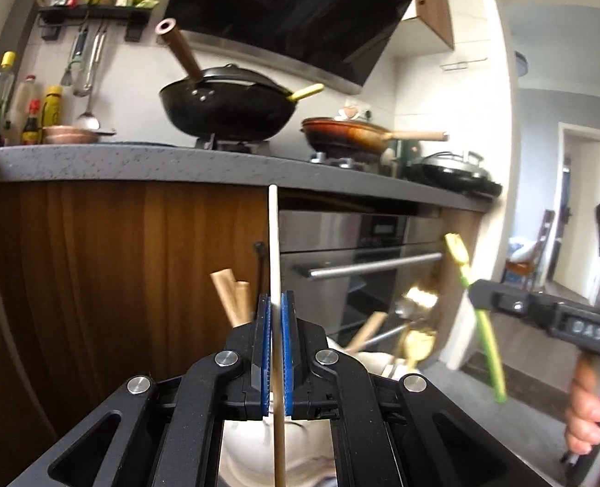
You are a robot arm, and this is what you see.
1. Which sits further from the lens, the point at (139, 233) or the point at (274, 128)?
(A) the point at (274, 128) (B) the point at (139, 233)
(A) the point at (274, 128)
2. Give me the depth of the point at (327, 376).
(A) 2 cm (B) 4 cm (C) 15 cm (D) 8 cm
(D) 8 cm
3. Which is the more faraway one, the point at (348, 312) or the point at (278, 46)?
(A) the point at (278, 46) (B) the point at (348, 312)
(A) the point at (278, 46)
